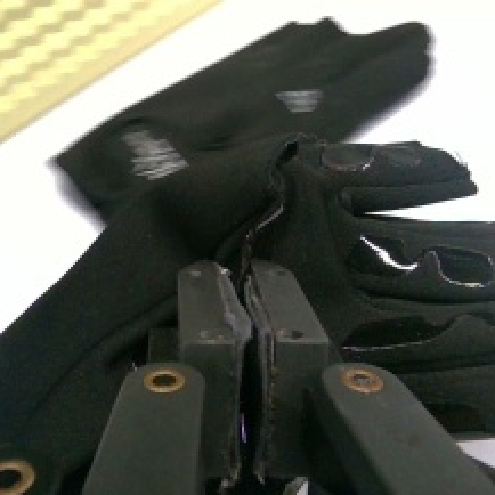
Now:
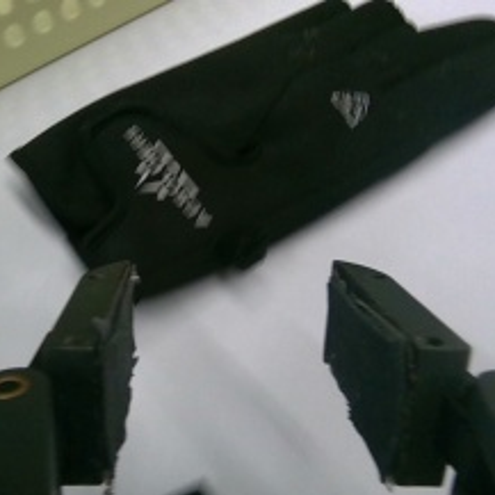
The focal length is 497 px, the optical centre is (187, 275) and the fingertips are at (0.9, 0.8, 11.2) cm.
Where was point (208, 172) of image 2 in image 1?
[192, 156]
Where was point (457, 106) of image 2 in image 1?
[382, 92]
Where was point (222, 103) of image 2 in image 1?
[203, 108]
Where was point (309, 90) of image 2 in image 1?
[267, 92]
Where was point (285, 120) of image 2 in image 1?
[249, 115]
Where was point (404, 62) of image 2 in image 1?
[341, 64]
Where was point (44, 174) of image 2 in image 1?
[77, 171]
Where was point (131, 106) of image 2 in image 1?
[135, 117]
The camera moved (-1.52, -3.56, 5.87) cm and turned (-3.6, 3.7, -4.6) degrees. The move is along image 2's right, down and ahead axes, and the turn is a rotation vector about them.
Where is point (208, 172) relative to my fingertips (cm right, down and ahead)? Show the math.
Match in image 1: (192, 156)
Lens distortion: small
Without the rotation = (192, 156) rotated by (3.6, -3.7, 4.6) degrees = (171, 122)
Disparity in y = 122 - 172 = -50 px
Pixels from centre = 122 - 275 = -153 px
Depth = (focal length · move down - pixels from centre · move ahead) / disparity = (497 · (-3.56) - (-153) · 5.87) / (-50) = (-1769.32 - (-898.11)) / (-50) = -871.21 / (-50) = 17.4 cm
Right of the camera = (x - centre x) · depth / focal length = (208 - 187) · 17.4 / 497 = 0.7 cm
Down from the camera = (y - centre y) · depth / focal length = (172 - 275) · 17.4 / 497 = -3.6 cm
From the fingertips = (right, down, depth) - fingertips = (0.7, -3.6, 17.4) - (0.9, 0.8, 11.2) = (-0.2, -4.4, 6.2) cm
Would closing now pinch that exact spot? no
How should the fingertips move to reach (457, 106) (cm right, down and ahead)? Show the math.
Match in image 1: (382, 92)
Lens distortion: small
Without the rotation = (382, 92) rotated by (3.6, -3.7, 4.6) degrees = (365, 76)
Disparity in x = 365 - 457 = -92 px
Pixels from centre = 365 - 187 = 178 px
Depth = (focal length · move right - pixels from centre · move ahead) / disparity = (497 · (-1.52) - 178 · 5.87) / (-92) = (-755.44 - 1044.86) / (-92) = -1800.3 / (-92) = 19.6 cm
Right of the camera ≈ 10.8 cm
Down from the camera ≈ -6.7 cm
From the fingertips = (right, down, depth) - fingertips = (10.8, -6.7, 19.6) - (0.9, 0.8, 11.2) = (9.9, -7.5, 8.4) cm
Would closing now pinch that exact spot? no
